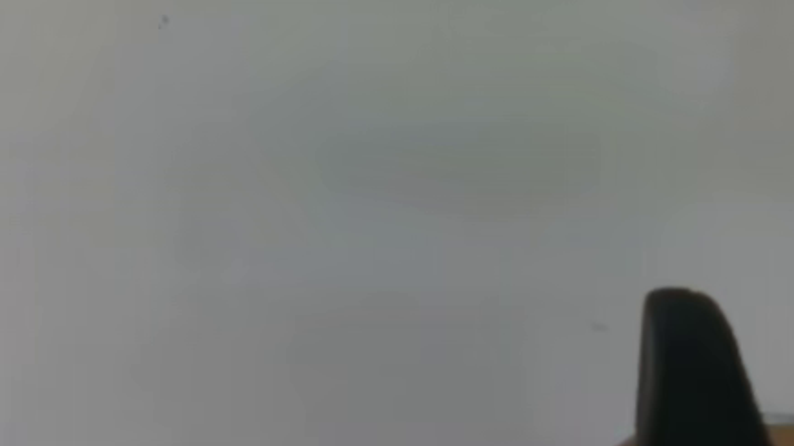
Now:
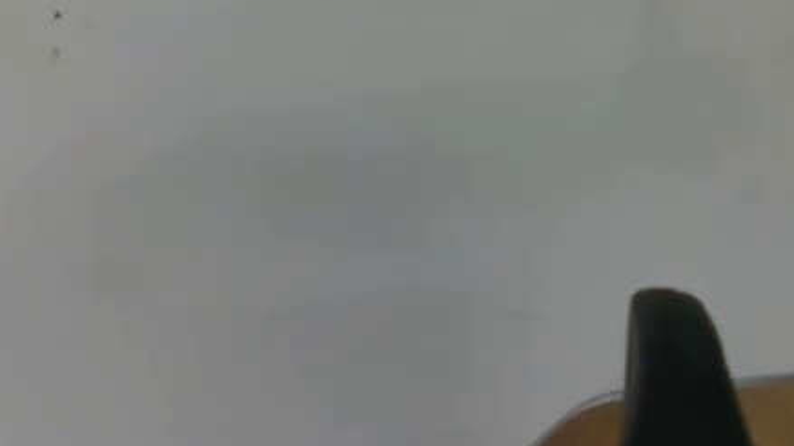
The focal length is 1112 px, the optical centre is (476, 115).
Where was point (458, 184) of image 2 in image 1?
[553, 190]
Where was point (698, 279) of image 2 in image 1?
[789, 311]
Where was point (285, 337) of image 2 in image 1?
[370, 323]
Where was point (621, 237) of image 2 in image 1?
[714, 260]
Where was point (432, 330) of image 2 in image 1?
[516, 332]
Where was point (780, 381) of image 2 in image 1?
out of view
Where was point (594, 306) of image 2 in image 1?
hidden
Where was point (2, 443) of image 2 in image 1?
[89, 395]
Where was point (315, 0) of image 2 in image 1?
out of view
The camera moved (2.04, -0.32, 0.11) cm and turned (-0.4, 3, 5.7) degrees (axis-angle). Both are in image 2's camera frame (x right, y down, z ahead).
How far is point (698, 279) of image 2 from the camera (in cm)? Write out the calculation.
Match in image 1: (789, 311)
Lens distortion: small
Corrected for the turn = (789, 311) rotated by (0.4, -3, -5.7) degrees = (744, 272)
Parallax in x = 744 - 698 = 46 px
Pixels from centre = 744 - 476 = 268 px
Depth = (focal length * move right - pixels from centre * move ahead) / parallax = (1112 * 2.04 - 268 * 0.11) / 46 = (2268.48 - 29.48) / 46 = 2239 / 46 = 48.7 cm
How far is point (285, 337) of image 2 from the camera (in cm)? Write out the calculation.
Match in image 1: (370, 323)
Lens distortion: small
Corrected for the turn = (370, 323) rotated by (0.4, -3, -5.7) degrees = (332, 329)
Parallax in x = 332 - 285 = 47 px
Pixels from centre = 332 - 476 = -144 px
Depth = (focal length * move right - pixels from centre * move ahead) / parallax = (1112 * 2.04 - (-144) * 0.11) / 47 = (2268.48 - (-15.84)) / 47 = 2284.32 / 47 = 48.6 cm
